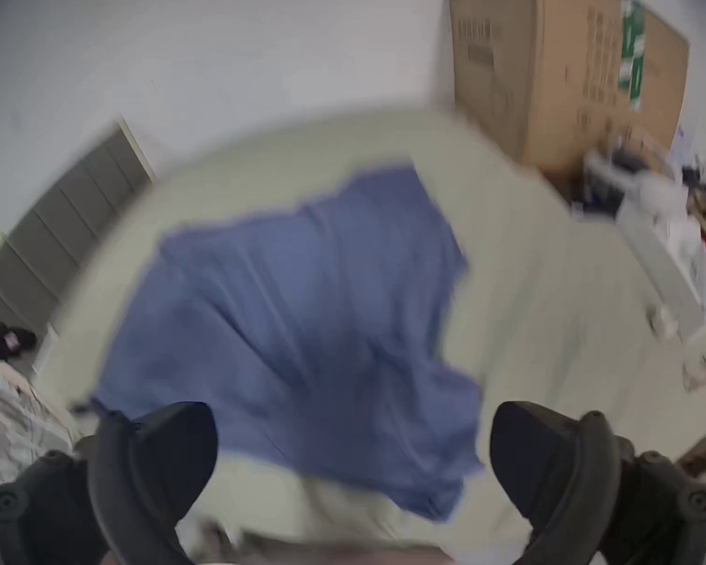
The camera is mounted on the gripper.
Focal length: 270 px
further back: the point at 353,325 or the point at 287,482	point at 353,325
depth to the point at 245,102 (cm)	88.7
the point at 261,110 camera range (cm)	92.2
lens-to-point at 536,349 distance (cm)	27.4
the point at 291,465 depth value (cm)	24.6
